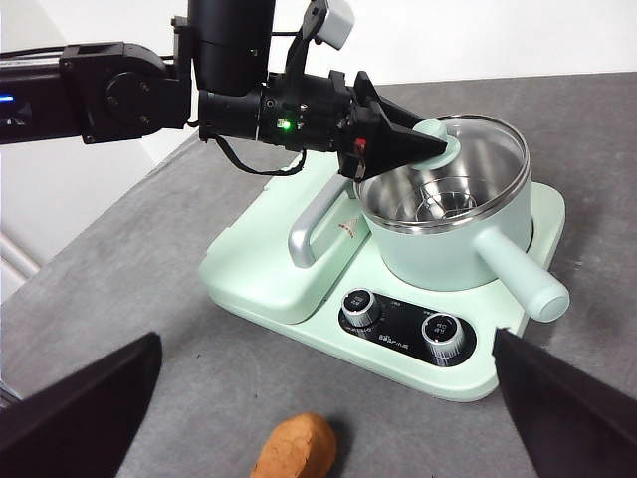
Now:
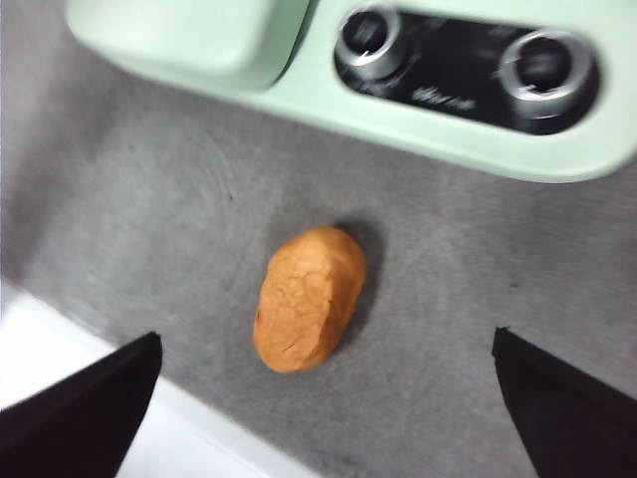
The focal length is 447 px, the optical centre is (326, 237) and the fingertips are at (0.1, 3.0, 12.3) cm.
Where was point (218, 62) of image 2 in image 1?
[276, 303]
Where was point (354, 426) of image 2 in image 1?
out of view
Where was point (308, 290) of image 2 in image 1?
[293, 450]
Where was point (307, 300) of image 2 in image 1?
[292, 457]
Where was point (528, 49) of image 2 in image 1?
[434, 319]
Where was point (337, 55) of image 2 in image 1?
[342, 310]
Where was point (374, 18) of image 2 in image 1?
[363, 294]
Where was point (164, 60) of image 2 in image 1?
[245, 298]
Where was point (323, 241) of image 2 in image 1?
[311, 419]
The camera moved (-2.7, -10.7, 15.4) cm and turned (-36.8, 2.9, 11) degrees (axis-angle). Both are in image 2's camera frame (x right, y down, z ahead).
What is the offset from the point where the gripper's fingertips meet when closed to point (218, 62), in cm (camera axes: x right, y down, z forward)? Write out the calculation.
In image 1: (276, 303)
Lens distortion: small
With the camera's turn undone = (276, 303) rotated by (36.8, -2.9, -11) degrees = (230, 10)
Parallax in y = 10 - 62 = -52 px
Pixels from centre = 10 - 237 = -227 px
Depth = (focal length * move down - pixels from centre * move ahead) / parallax = (447 * (-10.7) - (-227) * 15.4) / (-52) = (-4782.9 - (-3495.8)) / (-52) = -1287.1 / (-52) = 24.8 cm
Right of the camera = (x - centre x) * depth / focal length = (218 - 326) * 24.8 / 447 = -6.0 cm
Down from the camera = (y - centre y) * depth / focal length = (62 - 237) * 24.8 / 447 = -9.7 cm
From the fingertips = (right, down, depth) - fingertips = (-6.0, -9.7, 24.8) - (0.1, 3.0, 12.3) = (-6.1, -12.7, 12.5) cm
Between the fingers? no
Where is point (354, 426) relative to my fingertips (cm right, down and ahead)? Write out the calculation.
In image 1: out of view, so can't triangulate
Estimated depth ~ 27.7 cm
Right of the camera = (x - centre x) * depth / focal length = (354 - 326) * 27.7 / 447 = 1.7 cm
Down from the camera = (y - centre y) * depth / focal length = (426 - 237) * 27.7 / 447 = 11.7 cm
From the fingertips = (right, down, depth) - fingertips = (1.7, 11.7, 27.7) - (0.1, 3.0, 12.3) = (1.6, 8.7, 15.4) cm
Between the fingers? no
